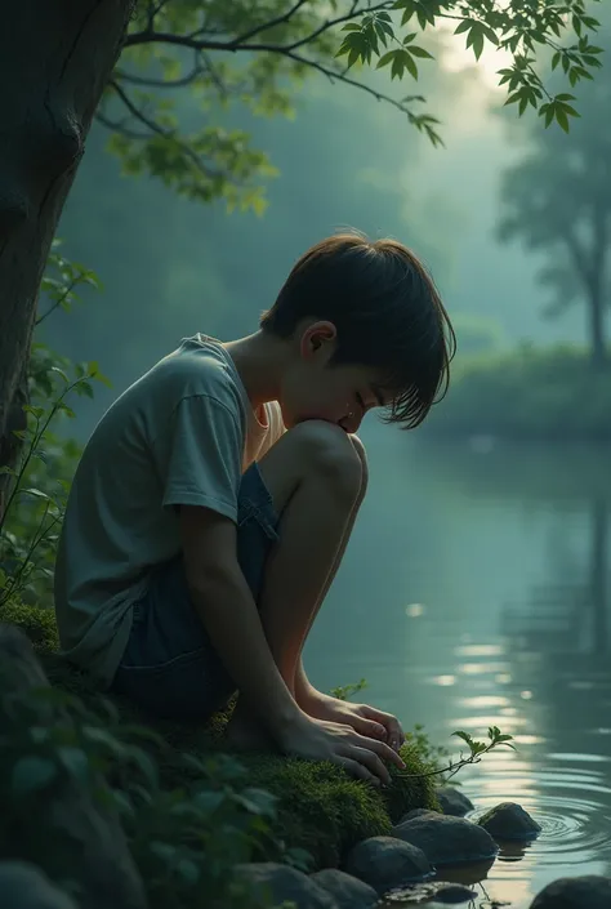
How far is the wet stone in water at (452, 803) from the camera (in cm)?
327.7
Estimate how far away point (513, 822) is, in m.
3.004
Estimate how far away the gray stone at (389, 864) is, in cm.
260.9
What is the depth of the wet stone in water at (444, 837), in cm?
278.7
